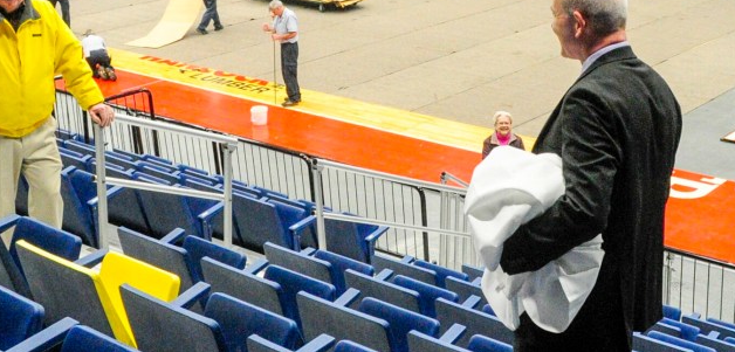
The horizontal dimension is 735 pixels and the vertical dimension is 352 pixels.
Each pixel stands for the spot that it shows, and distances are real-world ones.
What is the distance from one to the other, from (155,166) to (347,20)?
40.2 feet

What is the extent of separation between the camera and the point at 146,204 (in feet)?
30.4

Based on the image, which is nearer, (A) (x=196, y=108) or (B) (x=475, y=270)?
(B) (x=475, y=270)

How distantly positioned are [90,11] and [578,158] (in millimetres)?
21999

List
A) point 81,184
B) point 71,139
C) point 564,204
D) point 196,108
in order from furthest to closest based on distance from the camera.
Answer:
point 196,108 → point 71,139 → point 81,184 → point 564,204

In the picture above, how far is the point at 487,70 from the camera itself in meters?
18.8

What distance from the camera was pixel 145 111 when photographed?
16.0 m

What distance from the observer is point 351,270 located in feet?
21.8

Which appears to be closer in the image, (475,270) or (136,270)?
(136,270)

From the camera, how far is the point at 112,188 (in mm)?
8892

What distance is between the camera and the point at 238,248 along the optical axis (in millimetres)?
9294

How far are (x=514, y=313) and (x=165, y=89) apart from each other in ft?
50.4

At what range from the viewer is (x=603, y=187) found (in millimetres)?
3147

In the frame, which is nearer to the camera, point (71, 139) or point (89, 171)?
point (89, 171)

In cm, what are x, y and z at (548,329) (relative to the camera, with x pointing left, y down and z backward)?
(-56, 47, -331)

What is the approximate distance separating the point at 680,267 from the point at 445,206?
255 centimetres

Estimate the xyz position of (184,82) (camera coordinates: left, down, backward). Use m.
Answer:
(3.14, -1.61, -18.61)

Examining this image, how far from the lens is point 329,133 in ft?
52.2

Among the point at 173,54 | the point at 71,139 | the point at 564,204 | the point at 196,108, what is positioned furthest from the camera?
the point at 173,54

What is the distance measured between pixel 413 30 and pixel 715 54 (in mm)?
5958

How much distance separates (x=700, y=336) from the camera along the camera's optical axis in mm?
7805

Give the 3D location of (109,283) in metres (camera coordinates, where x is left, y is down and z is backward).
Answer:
(1.16, 0.48, -4.93)

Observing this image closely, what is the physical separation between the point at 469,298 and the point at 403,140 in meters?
8.74
